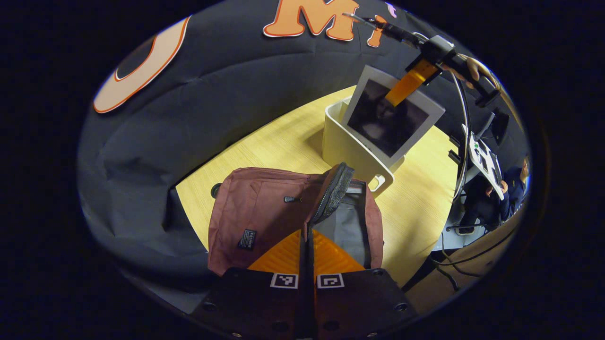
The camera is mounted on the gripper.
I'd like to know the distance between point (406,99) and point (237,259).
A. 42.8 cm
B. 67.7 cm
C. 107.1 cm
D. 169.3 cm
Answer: A
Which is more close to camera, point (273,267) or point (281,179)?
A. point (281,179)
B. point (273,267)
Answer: B
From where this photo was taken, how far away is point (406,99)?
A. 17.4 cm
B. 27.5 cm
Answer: A
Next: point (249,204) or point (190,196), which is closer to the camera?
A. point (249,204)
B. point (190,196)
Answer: A
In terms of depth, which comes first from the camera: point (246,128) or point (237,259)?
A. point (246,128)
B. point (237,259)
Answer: B
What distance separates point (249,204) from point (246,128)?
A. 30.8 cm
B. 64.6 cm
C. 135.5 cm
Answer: A
